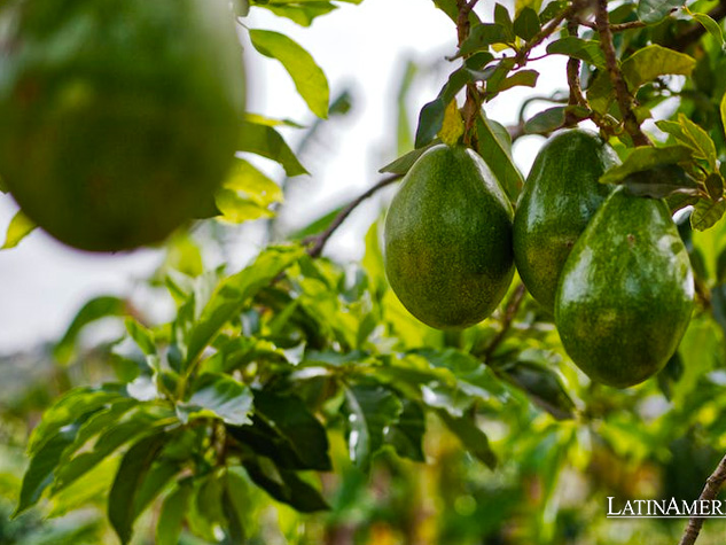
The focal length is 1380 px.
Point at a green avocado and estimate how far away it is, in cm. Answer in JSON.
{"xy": [624, 293], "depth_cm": 83.0}
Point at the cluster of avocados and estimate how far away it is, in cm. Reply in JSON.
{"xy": [548, 250], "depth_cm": 88.8}
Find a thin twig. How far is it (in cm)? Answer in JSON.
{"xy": [343, 216], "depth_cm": 131.3}
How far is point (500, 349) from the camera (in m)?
1.464
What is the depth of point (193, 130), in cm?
61.9
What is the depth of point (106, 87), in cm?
61.5
